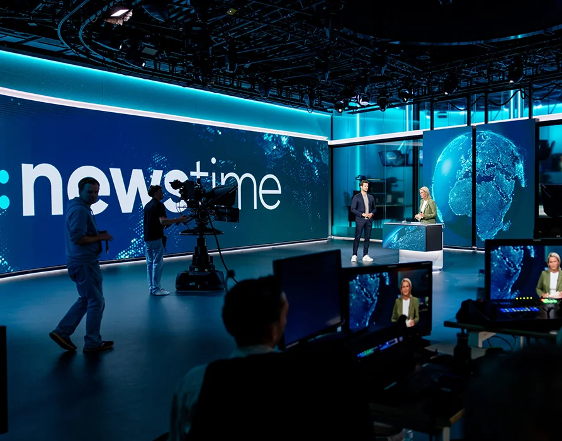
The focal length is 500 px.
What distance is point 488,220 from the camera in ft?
39.1

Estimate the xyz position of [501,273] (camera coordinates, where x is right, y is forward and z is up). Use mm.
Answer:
(1376, 3133, -328)

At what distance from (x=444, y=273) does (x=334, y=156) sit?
24.7 feet

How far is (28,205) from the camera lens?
349 inches

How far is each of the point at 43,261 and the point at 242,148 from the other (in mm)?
5570

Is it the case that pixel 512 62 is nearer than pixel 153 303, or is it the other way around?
pixel 153 303

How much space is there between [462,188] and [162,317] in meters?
8.83

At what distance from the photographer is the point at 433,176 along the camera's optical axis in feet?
42.1

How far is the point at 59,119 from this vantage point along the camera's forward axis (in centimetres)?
934

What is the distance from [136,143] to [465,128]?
779cm

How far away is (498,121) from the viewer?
38.9 feet

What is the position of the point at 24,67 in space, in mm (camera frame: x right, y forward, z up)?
(-4587, 8984, 2733)

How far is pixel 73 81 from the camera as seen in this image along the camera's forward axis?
31.9 ft

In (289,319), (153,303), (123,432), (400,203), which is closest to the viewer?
(289,319)

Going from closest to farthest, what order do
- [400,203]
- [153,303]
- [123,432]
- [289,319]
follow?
1. [289,319]
2. [123,432]
3. [153,303]
4. [400,203]

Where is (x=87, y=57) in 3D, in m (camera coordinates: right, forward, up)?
(-3.44, 8.92, 2.89)

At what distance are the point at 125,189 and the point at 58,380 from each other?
692 cm

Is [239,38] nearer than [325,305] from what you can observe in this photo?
No

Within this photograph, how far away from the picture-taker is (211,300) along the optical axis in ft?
22.8

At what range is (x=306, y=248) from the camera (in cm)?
1328

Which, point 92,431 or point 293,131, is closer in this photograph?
point 92,431

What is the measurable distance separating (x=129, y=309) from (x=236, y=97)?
25.7ft

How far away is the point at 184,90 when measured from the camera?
11.8 meters
